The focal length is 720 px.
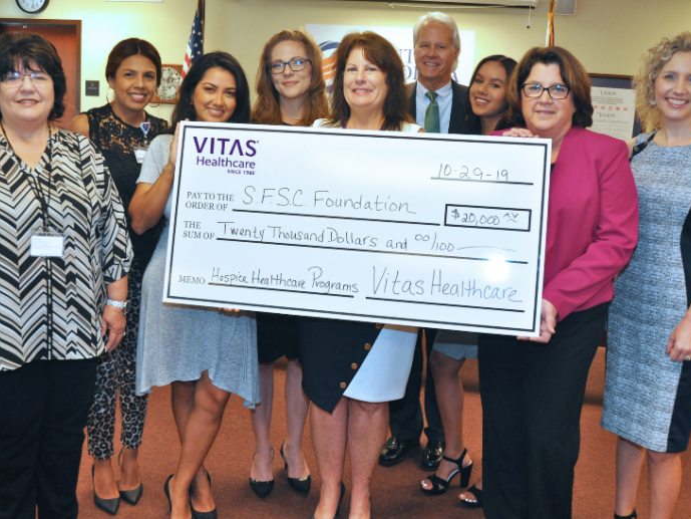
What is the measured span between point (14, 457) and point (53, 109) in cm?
95

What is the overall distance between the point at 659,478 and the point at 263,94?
1.86 m

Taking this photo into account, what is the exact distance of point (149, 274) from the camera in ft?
7.52

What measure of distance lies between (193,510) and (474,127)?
1.86 m

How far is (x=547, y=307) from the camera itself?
78.1 inches

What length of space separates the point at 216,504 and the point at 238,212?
3.83 ft

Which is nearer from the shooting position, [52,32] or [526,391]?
[526,391]

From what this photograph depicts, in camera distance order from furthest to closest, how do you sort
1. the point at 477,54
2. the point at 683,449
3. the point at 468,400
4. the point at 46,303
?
the point at 477,54 > the point at 468,400 > the point at 683,449 > the point at 46,303

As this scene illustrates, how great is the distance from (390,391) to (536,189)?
0.77 metres

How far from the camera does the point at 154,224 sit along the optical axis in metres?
2.31

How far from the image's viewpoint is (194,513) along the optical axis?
8.36ft

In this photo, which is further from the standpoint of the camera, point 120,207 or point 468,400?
point 468,400

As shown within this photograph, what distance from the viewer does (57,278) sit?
1.88m

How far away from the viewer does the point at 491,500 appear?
227 cm

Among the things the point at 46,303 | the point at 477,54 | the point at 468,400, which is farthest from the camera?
the point at 477,54

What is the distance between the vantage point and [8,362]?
5.99ft

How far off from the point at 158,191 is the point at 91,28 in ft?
19.7

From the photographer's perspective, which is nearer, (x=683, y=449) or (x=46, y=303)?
(x=46, y=303)

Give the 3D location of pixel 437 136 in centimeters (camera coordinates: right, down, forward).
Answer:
(26, -35, 207)

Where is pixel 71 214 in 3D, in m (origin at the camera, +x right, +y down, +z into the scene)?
(-0.73, -0.12, 1.90)

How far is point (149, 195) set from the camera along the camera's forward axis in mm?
2240

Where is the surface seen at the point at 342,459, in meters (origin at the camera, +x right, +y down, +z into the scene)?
(-0.01, 0.67, 2.42)

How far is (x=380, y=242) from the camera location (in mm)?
2093
